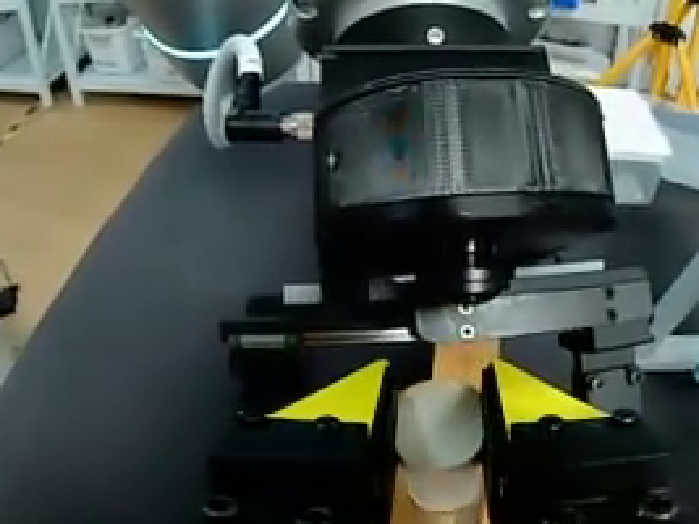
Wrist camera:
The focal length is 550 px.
### How much more remote from the camera is pixel (x=284, y=85) than pixel (x=150, y=184)? Tell me briefly.
About 137 millimeters.

### Going by depth from the camera, is pixel (x=668, y=320) the nearer one relative to pixel (x=71, y=95)?
yes

### Tell which is farther away: pixel (x=603, y=35) or pixel (x=359, y=19). Answer in a sentence.
Pixel (x=603, y=35), it's more distant.

### Depth of pixel (x=687, y=438) from the viewer? Tell me briefly.
Close to 317 millimeters.

### Give me the direct distance from pixel (x=71, y=95) to pixel (x=603, y=35). Tell me briefly.
Roughly 2438 millimeters in a straight line.

### Pixel (x=359, y=19) from pixel (x=150, y=184), distance? Tell me briefly.
Close to 460 millimeters.

